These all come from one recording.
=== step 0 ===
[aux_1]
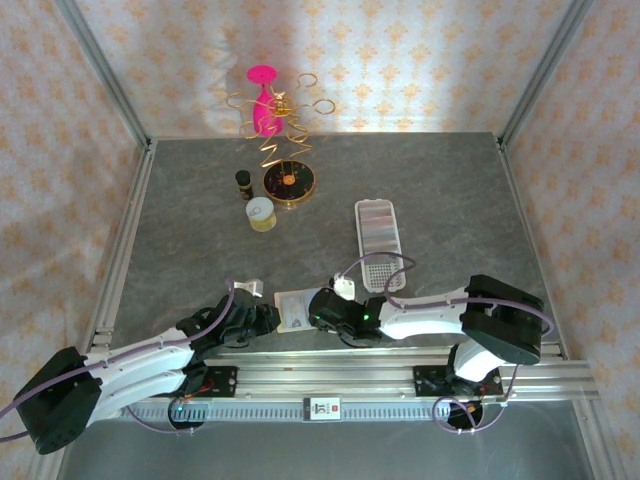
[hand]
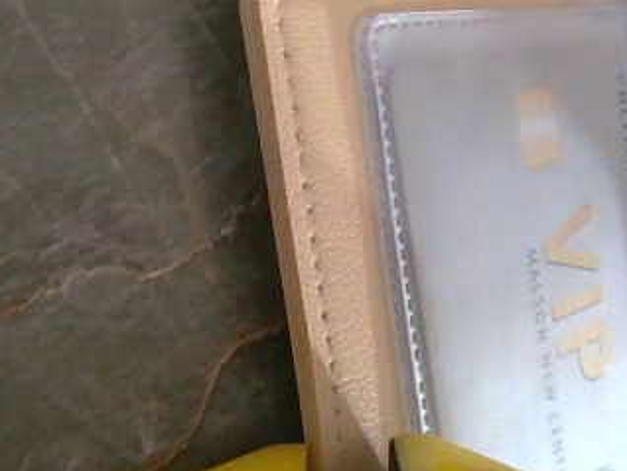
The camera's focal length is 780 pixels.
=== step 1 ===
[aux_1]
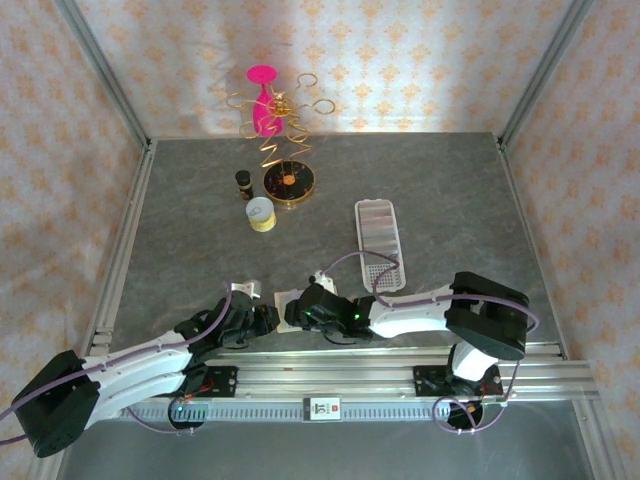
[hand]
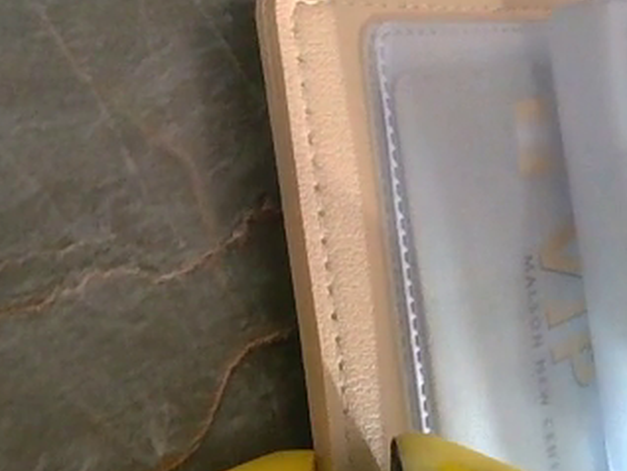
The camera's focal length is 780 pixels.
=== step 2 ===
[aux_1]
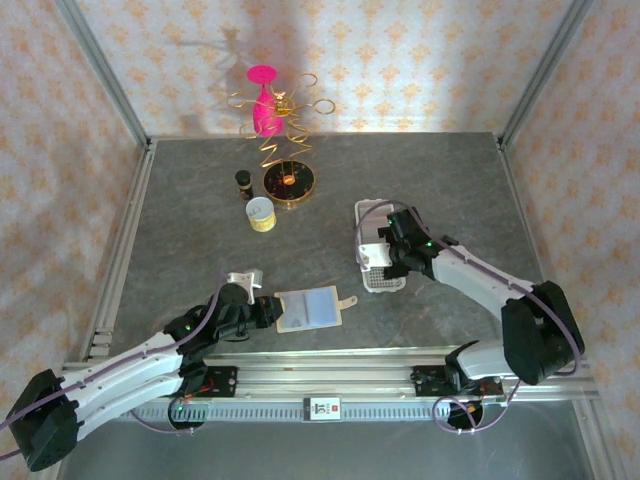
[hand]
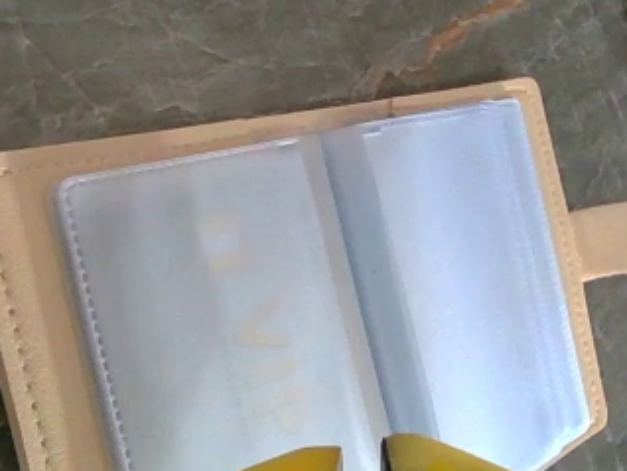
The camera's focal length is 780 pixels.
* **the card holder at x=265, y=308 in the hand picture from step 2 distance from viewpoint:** 149 mm.
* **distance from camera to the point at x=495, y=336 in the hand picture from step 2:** 192 mm.
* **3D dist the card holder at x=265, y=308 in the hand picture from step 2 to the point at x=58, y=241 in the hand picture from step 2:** 41 mm.
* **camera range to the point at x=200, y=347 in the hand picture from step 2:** 140 mm.
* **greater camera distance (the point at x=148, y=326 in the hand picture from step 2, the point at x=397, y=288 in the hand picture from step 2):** The point at x=397, y=288 in the hand picture from step 2.
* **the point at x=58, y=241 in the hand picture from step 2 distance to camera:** 127 mm.
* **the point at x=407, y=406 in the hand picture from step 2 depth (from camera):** 170 mm.
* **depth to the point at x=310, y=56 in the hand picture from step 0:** 87 mm.
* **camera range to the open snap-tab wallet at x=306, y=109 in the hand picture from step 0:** 87 mm.
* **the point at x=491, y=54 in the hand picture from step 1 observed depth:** 104 mm.
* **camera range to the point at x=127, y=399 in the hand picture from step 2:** 131 mm.
